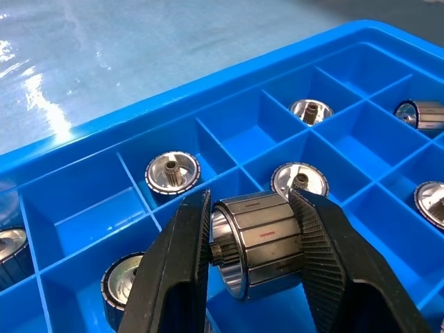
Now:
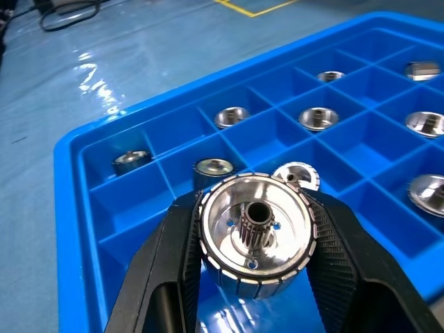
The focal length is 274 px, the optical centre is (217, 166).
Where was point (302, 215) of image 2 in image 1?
moved
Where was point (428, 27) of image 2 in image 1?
[434, 55]
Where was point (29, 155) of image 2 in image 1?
out of view
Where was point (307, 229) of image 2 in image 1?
moved
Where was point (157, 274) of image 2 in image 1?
on the gripper
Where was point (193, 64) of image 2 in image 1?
[126, 56]
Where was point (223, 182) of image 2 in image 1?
moved
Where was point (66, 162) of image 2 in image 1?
out of view
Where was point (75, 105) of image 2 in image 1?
out of view
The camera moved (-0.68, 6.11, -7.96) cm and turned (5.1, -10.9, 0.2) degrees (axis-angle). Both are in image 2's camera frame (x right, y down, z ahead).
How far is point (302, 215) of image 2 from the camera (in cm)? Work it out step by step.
Same point in image 1: it moved, so can't triangulate
Estimated depth ≈ 8.2 cm
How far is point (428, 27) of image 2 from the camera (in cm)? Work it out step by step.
Same point in image 1: (434, 55)
Lens distortion: small
Without the rotation = (434, 55) rotated by (-5.1, 10.9, -0.2) degrees = (524, 63)
Parallax in x = 524 − 428 = 96 px
Pixels from centre = 524 − 217 = 307 px
Depth = (focal length × move right − pixels from centre × move ahead) / parallax = (274 × (-0.68) − 307 × (-7.96)) / 96 = (-186.32 − (-2443.72)) / 96 = 2257.4 / 96 = 23.5 cm
